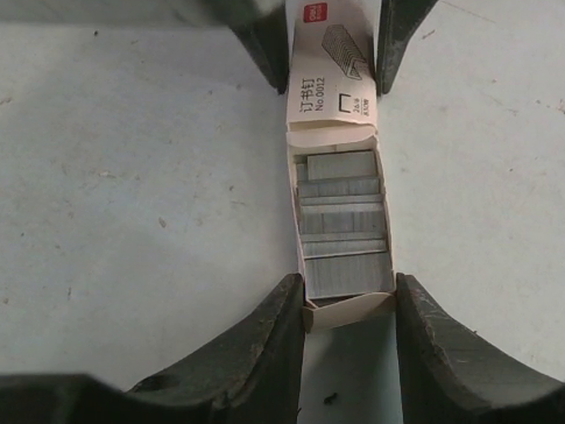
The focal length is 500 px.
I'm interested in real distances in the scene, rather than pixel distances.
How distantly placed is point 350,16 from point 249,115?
1.96 inches

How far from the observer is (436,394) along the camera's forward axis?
6.7 centimetres

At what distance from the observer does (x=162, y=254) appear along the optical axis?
0.169 meters

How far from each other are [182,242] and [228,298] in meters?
0.025

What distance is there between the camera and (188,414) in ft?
0.145

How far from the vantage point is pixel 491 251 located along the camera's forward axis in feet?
0.501

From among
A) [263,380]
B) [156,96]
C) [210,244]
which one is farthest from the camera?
[156,96]

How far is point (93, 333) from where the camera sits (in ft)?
0.528

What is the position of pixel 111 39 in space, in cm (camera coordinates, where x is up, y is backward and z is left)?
(6.8, -21.2, 6.7)

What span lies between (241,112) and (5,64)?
0.098 metres

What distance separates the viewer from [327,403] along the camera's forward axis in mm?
142

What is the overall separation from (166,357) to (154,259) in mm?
32

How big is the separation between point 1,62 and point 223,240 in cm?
12.1

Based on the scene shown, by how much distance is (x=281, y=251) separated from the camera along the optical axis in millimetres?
163

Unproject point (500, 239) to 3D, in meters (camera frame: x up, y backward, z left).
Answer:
(-0.009, -0.154, -0.070)

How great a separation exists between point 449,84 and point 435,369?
0.134 m

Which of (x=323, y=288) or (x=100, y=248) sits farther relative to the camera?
(x=100, y=248)

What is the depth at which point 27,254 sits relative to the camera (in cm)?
17.6

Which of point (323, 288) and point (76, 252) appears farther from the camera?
point (76, 252)

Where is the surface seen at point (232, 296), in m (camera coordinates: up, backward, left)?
(-0.026, -0.159, 0.015)

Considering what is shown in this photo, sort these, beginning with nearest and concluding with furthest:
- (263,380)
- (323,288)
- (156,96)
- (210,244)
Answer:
1. (263,380)
2. (323,288)
3. (210,244)
4. (156,96)

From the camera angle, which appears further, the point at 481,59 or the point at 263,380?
the point at 481,59

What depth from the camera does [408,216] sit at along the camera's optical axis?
16.2 cm
